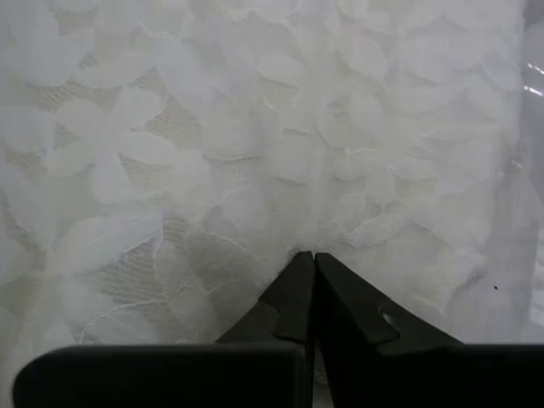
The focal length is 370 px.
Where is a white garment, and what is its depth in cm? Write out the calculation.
Pixel: (232, 134)
Endpoints: (0, 202), (491, 202)
Span in pixels = 491 - 0 = 491 px
True span ≈ 17.1 cm
Depth = focal length · true span / span in pixels = 370 · 17.1 / 491 = 12.9 cm
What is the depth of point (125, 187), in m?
0.11
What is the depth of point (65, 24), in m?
0.11
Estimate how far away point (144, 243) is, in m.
0.10
